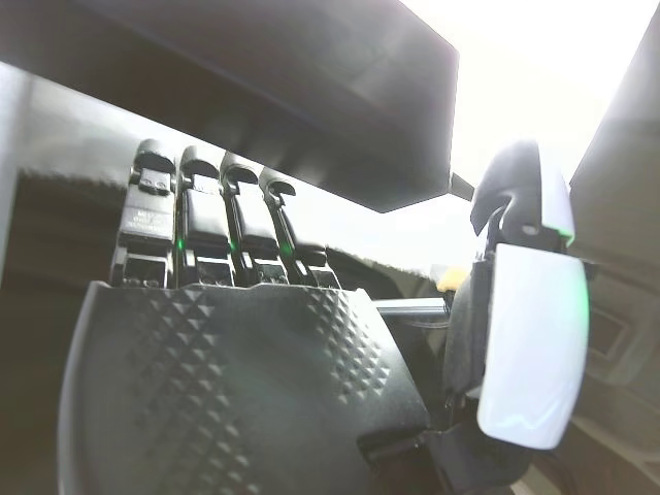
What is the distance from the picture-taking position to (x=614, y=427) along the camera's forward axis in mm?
1818

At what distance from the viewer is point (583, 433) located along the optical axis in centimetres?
189.5

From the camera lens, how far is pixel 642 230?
1.65 metres

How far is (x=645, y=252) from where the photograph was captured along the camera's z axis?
5.392ft

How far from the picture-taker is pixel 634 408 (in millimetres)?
1764

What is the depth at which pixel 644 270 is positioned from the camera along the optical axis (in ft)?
5.42

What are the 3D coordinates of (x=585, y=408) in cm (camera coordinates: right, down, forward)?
(136.1, 76.1, 186.8)

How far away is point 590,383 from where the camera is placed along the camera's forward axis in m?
1.83

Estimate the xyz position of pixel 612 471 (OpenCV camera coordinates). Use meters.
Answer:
(1.518, 1.117, 1.851)

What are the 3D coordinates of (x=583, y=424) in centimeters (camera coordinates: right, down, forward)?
(136.6, 85.7, 188.8)

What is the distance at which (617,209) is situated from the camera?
1.72 metres

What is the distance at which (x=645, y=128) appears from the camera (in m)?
1.63
